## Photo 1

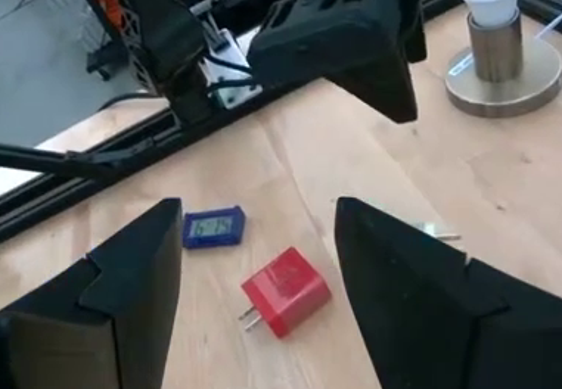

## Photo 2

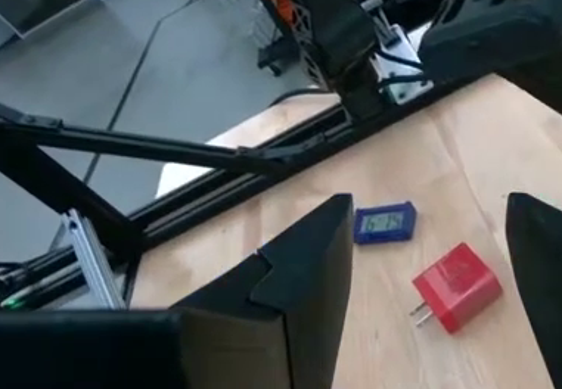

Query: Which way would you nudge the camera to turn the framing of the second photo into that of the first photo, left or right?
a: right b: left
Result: a
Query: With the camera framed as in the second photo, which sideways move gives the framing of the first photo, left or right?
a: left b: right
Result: b
